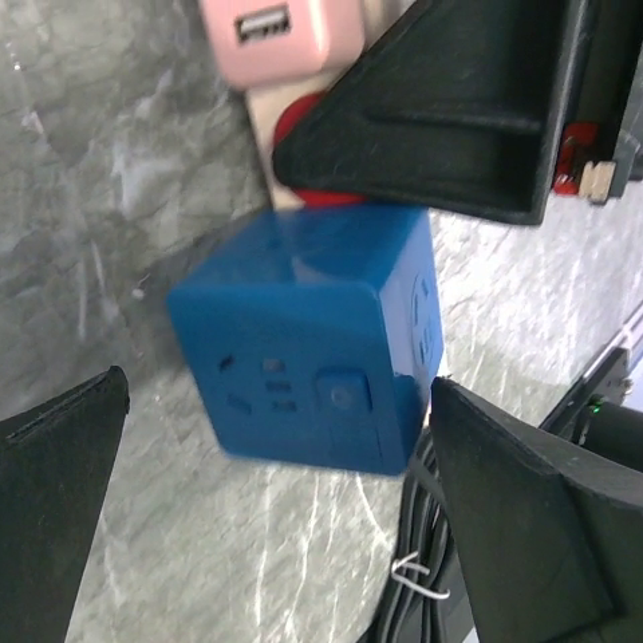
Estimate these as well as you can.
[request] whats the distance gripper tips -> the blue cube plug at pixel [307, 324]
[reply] The distance separating the blue cube plug at pixel [307, 324] from the fingertips is 3.2 cm.
